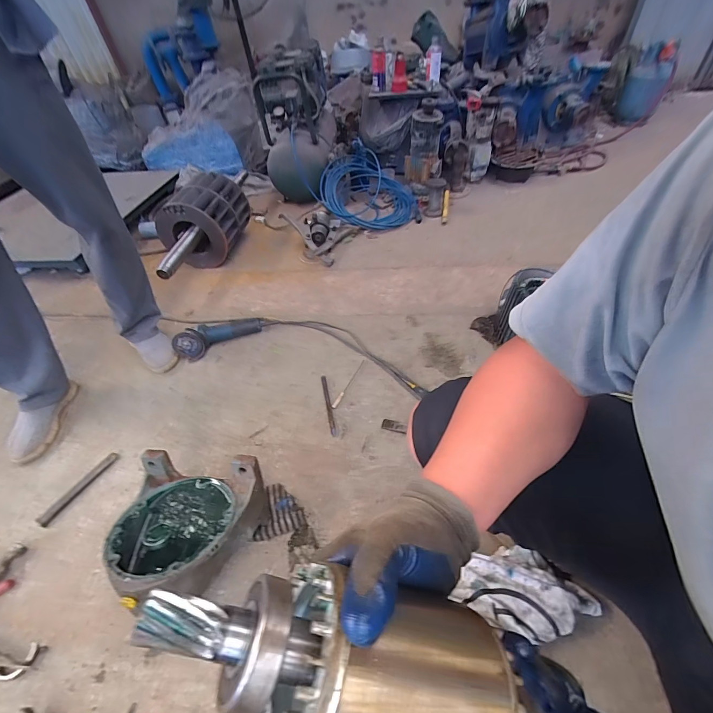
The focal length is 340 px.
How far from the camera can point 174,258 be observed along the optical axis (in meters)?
1.276

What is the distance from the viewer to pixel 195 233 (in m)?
1.350

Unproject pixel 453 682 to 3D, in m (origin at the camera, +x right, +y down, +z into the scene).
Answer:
(0.055, 0.188, 0.193)

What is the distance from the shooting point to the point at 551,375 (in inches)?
12.74

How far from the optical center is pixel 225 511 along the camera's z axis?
0.656 m

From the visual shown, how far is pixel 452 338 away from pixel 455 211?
2.234ft

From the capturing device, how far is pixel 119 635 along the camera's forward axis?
0.646 meters

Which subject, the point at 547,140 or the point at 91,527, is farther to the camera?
the point at 547,140

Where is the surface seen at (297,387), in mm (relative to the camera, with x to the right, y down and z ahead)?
(-177, 94, 1025)

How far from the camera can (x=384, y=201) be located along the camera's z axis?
1.576 meters

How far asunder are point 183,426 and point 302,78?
4.539 feet

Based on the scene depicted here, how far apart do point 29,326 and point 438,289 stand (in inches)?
47.58

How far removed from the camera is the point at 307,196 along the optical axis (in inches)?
63.90

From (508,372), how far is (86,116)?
277.6 centimetres

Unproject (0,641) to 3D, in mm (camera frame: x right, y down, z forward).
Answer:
(-693, 556, 654)

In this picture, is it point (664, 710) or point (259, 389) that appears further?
point (259, 389)

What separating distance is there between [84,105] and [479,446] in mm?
2891

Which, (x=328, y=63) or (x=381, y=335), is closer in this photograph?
(x=381, y=335)

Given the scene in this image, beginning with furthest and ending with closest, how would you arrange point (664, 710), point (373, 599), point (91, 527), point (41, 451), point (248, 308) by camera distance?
point (248, 308) > point (41, 451) > point (91, 527) > point (664, 710) > point (373, 599)

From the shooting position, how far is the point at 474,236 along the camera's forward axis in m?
1.396

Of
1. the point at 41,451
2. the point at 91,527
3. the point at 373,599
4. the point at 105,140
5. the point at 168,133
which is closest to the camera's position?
the point at 373,599

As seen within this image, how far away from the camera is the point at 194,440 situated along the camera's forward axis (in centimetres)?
92.8

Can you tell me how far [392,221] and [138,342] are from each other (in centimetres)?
107.6
